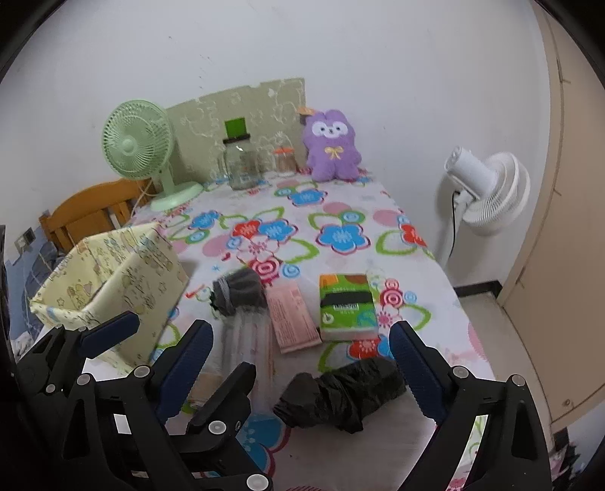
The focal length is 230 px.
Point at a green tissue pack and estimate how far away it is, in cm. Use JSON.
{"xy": [347, 311], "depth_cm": 20.5}
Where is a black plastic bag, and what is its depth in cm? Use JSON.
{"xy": [343, 396], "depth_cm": 13.7}
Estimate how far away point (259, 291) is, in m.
0.236
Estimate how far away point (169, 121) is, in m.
0.408
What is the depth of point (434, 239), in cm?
82.1
